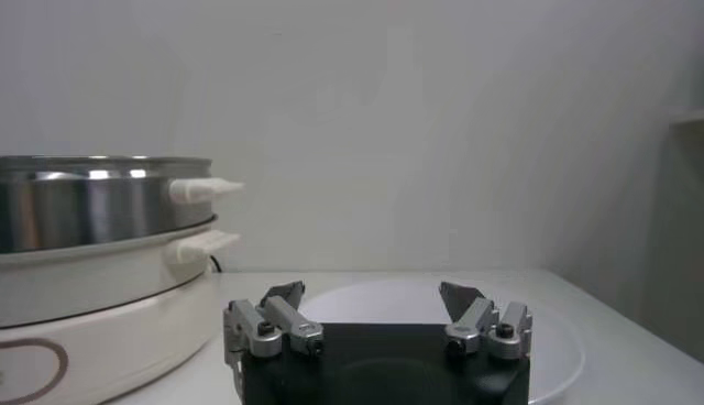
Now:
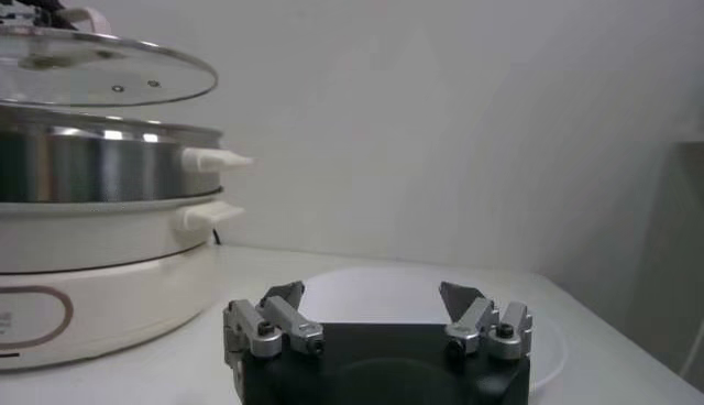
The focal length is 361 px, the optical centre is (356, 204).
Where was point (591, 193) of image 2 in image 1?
[588, 185]
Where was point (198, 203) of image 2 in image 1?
[192, 234]
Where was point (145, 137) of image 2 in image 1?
[132, 173]
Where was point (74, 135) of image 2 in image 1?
[58, 179]
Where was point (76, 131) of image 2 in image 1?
[60, 174]
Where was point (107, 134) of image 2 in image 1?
[92, 175]
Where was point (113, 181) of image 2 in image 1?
[102, 221]
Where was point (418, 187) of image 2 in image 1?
[414, 196]
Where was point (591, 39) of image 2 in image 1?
[570, 33]
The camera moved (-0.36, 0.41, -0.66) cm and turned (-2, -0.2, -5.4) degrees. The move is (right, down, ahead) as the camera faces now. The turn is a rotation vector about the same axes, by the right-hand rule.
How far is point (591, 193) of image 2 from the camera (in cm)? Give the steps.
In image 1: (588, 185)
Lens distortion: small
Corrected for the turn = (588, 185) rotated by (2, 0.2, 5.4) degrees = (591, 194)
Disparity in y = 194 - 193 = 1 px, too small to triangulate
Depth by eye ~ 70.5 cm
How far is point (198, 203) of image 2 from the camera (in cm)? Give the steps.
In image 1: (192, 234)
Lens distortion: small
Corrected for the turn = (192, 234) rotated by (2, 0.2, 5.4) degrees = (192, 206)
Disparity in x = 192 - 198 = -6 px, too small to triangulate
Depth by eye ~ 38.7 cm
